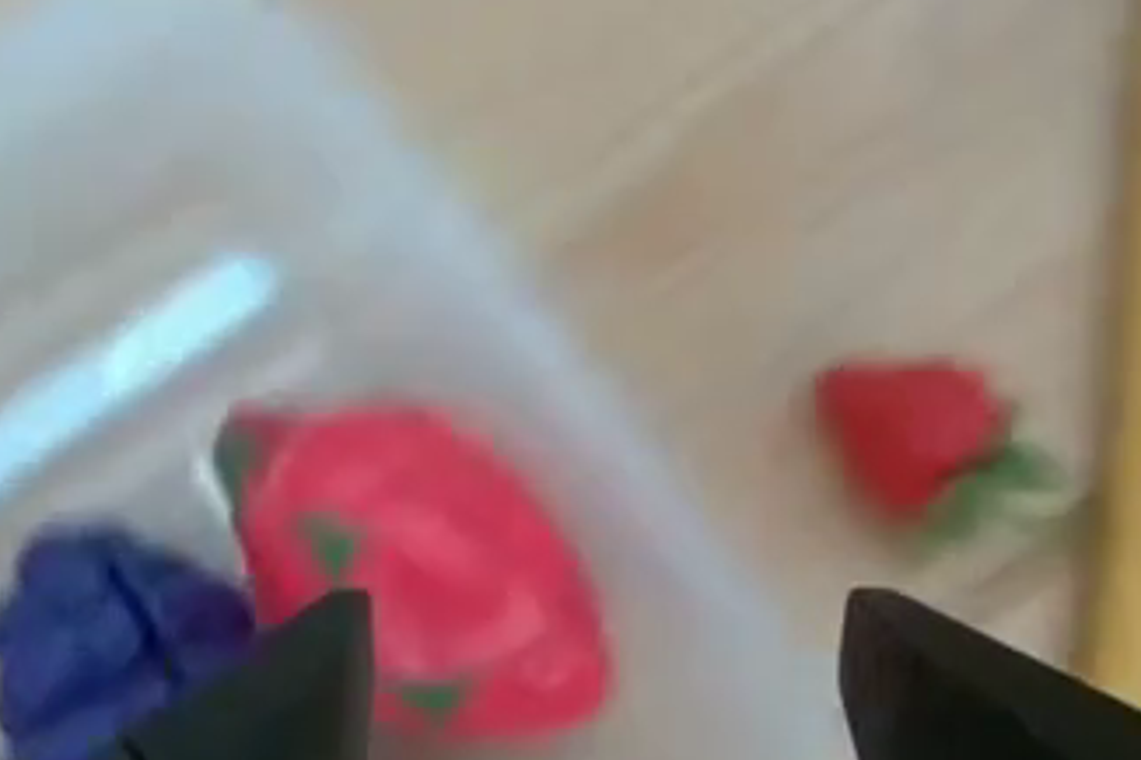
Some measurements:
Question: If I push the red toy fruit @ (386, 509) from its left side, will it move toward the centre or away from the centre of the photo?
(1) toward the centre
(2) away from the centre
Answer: 1

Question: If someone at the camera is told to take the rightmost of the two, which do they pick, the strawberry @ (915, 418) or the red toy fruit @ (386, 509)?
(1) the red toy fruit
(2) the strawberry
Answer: 2

